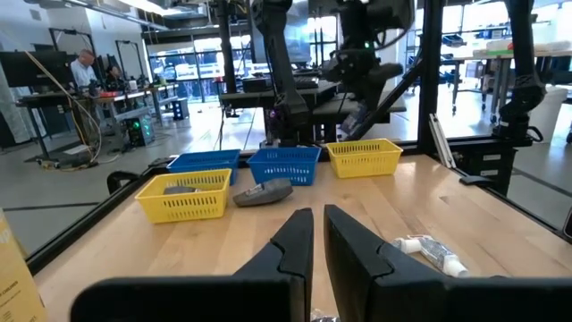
the point at (135, 70) distance from lens ... 425.5 cm
sensor-to-point at (343, 289) distance ... 7.9 cm
measured depth of the point at (232, 105) ... 110.9 cm
farther item, the point at (112, 231) vs the point at (231, 166) ... the point at (231, 166)
the point at (79, 253)-the point at (222, 274) closer to camera ... the point at (222, 274)
the point at (232, 105) distance from the point at (343, 289) ... 108.6 cm
